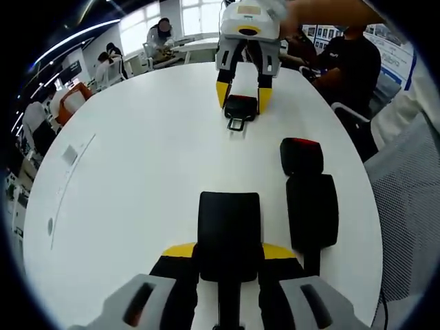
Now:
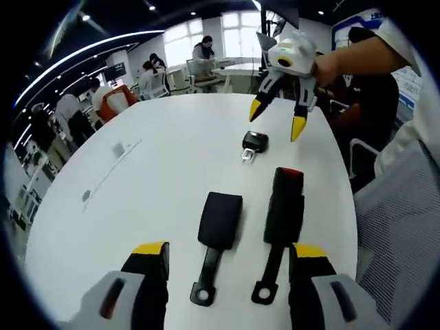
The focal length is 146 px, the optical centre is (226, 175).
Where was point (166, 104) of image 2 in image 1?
[121, 90]
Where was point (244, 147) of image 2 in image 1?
[228, 116]
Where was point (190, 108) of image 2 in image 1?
[149, 85]
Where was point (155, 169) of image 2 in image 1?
[112, 171]
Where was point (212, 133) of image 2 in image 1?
[180, 106]
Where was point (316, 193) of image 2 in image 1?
[331, 166]
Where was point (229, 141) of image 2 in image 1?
[202, 114]
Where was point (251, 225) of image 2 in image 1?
[270, 230]
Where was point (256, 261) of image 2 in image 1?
hidden
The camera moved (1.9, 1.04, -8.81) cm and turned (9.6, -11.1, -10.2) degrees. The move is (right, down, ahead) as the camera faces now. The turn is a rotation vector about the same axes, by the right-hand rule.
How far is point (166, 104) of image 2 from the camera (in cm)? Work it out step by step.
Same point in image 1: (121, 90)
Lens distortion: too large to triangulate
Estimated depth ≈ 64.3 cm
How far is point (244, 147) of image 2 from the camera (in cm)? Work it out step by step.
Same point in image 1: (228, 116)
Lens distortion: small
With the camera's turn undone = (228, 116) rotated by (-9.6, 11.1, 10.2) degrees = (264, 145)
Disparity in x = 264 - 244 = 20 px
Pixels from centre = 264 - 226 = 38 px
Depth = (focal length · move right - pixels from centre · move ahead) / disparity = (146 · 1.9 - 38 · (-8.81)) / 20 = (277.4 - (-334.78)) / 20 = 612.18 / 20 = 30.6 cm
